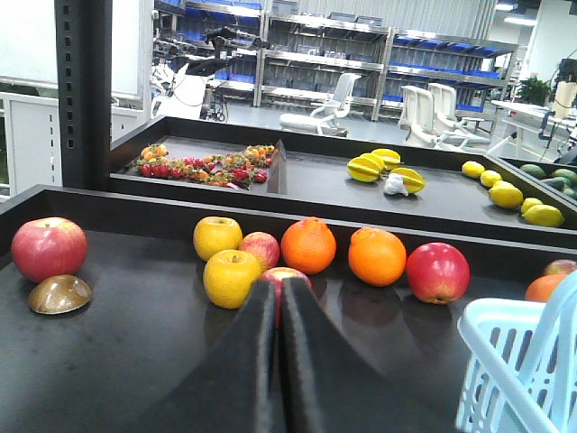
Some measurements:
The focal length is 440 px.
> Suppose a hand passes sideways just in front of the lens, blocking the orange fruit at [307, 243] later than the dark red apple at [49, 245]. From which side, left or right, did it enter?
left
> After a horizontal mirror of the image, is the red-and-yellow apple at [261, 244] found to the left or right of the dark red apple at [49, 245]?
left
